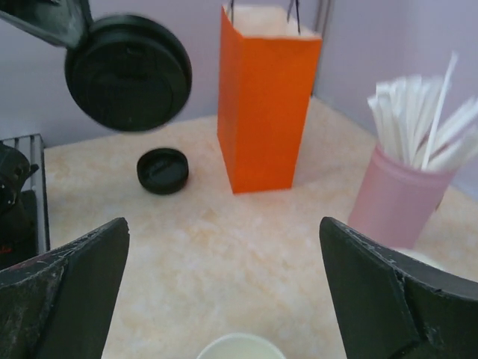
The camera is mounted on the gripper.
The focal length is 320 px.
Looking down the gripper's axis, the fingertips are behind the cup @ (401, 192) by 0.180 m.
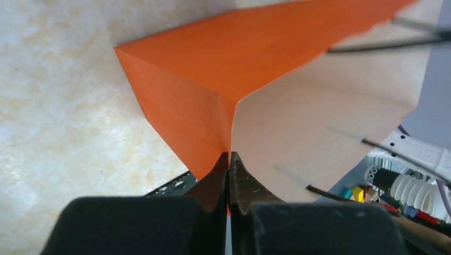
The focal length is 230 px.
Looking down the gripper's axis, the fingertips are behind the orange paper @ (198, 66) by 0.062 m.
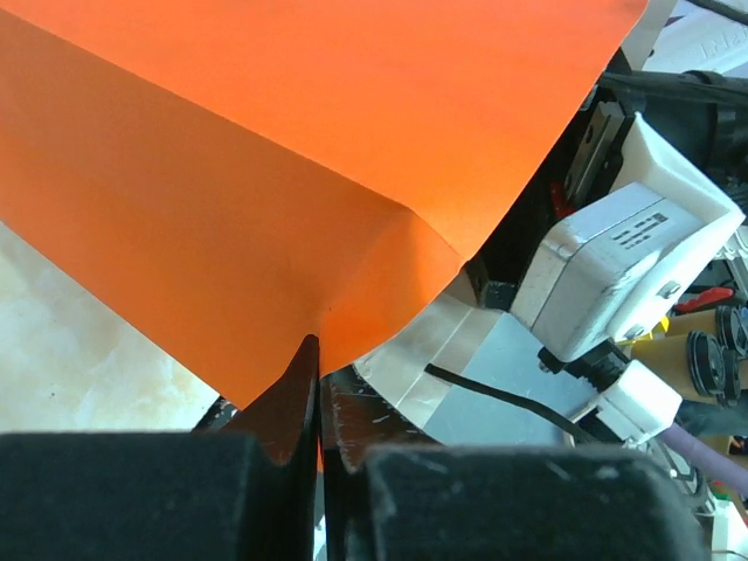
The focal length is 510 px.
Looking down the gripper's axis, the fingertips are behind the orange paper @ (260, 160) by 0.013 m.
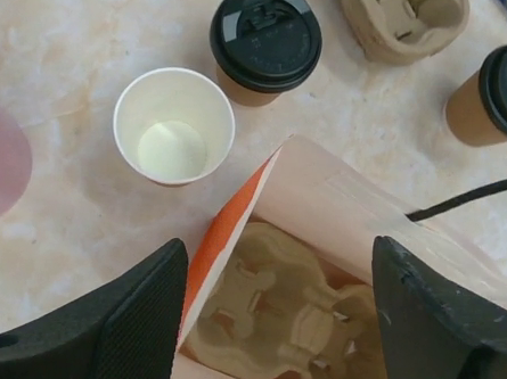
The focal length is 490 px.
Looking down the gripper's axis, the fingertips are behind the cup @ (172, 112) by 0.248 m.
